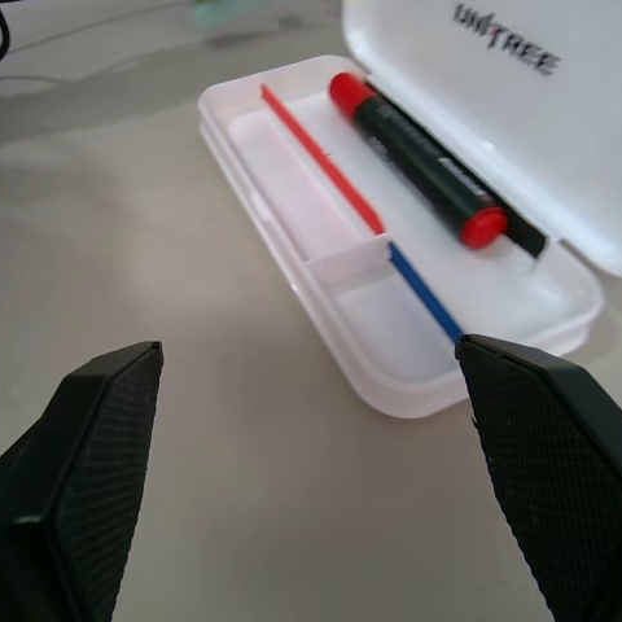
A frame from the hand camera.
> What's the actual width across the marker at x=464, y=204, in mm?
I'd put it at 18mm.
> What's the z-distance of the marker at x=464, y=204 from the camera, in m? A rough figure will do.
Close to 0.19m.
